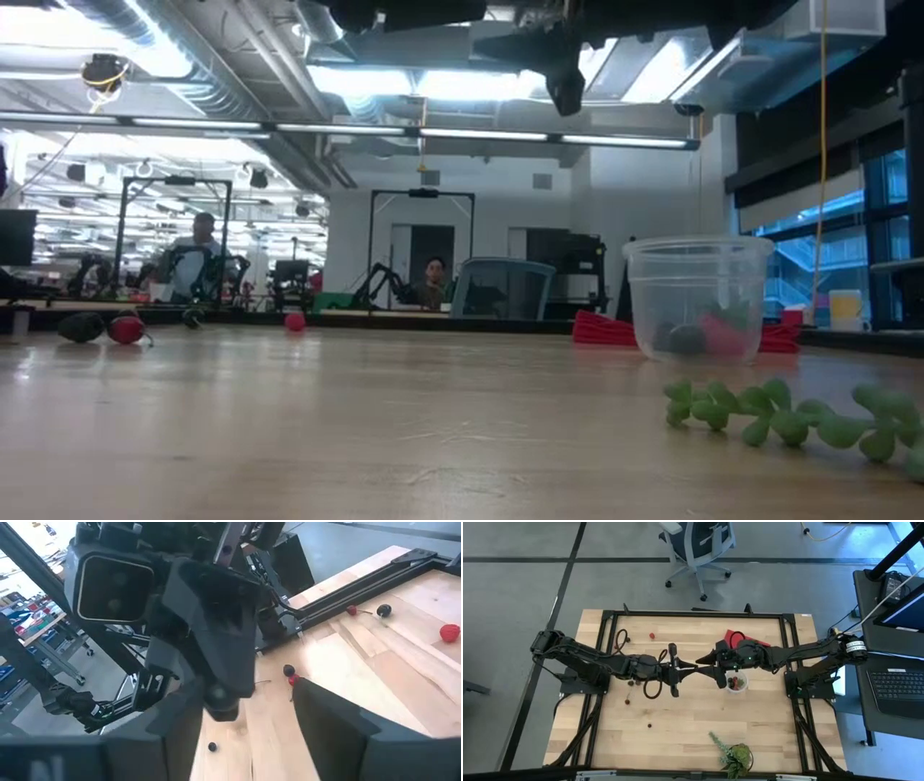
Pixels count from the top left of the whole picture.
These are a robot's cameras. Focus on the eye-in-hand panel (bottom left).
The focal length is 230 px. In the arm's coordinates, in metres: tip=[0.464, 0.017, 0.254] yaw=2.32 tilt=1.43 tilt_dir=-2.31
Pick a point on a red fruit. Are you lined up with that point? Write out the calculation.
Red fruit: pixel (449, 630)
Where the gripper would land if lowered vertically: (253, 689)
Error right in the picture: about 0.241 m
Error up in the picture: about 0.234 m
Picture right, in the arm's axes = (cos(yaw), sin(yaw)) = (cos(2.32), sin(2.32)) = (-0.681, 0.732)
Picture up, in the arm's axes = (-sin(yaw), cos(yaw)) = (-0.732, -0.681)
Move = error right * picture right + error up * picture up = 0.241 * (-0.681, 0.732) + 0.234 * (-0.732, -0.681) = (-0.335, 0.017) m
Target = tip + move = (0.464, 0.017) + (-0.335, 0.017) = (0.129, 0.034) m
Length of the move = sqrt((-0.335)^2 + 0.017^2) = 0.335 m
Lined up (within 0.02 m)? 0.335 >= 0.02, so no
